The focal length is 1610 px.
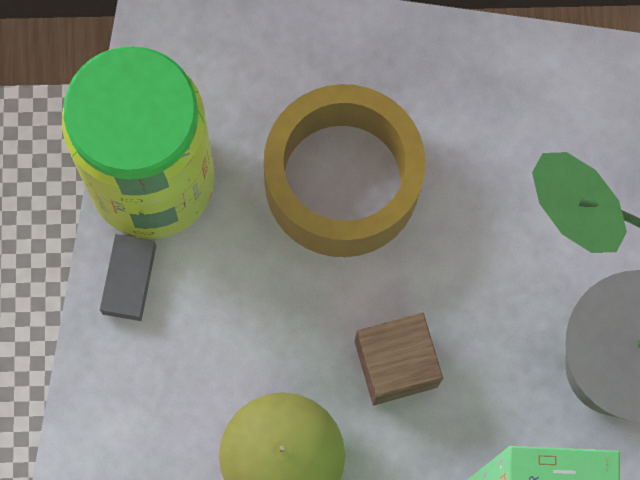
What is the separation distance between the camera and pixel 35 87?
1.055m

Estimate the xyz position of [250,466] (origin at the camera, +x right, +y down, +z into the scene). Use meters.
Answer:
(-0.040, 0.132, 0.935)

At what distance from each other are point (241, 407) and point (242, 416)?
2.24 inches

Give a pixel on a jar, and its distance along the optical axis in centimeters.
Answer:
(139,141), 89.2 centimeters

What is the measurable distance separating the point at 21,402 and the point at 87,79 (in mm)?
227

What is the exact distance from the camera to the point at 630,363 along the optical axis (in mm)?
937

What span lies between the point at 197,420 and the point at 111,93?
226 mm

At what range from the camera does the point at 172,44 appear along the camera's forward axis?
3.488 feet

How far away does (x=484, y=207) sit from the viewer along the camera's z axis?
40.99 inches

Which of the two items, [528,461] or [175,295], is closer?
[528,461]

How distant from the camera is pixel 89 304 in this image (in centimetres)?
102.2

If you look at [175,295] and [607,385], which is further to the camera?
[175,295]

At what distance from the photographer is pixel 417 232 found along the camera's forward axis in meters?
1.037

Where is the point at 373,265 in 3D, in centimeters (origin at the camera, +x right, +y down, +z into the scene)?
(3.4, 1.6, 103.1)

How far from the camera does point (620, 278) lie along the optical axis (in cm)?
94.9

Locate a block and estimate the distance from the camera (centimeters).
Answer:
[398, 358], 97.4 centimeters

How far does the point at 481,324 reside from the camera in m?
1.023

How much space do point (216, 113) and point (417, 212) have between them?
147mm
